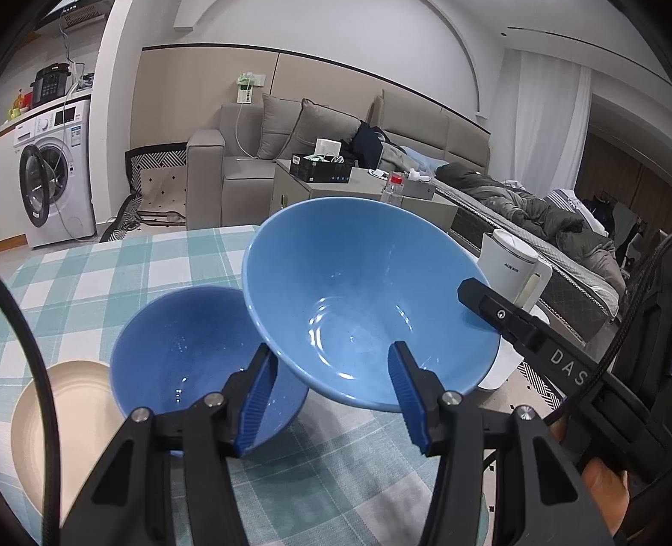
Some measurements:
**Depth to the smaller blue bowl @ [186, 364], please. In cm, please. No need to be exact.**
22 centimeters

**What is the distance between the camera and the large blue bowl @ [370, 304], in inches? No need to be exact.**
9 inches

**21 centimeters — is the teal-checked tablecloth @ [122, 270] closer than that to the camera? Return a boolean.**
false

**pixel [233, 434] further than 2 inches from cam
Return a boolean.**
true

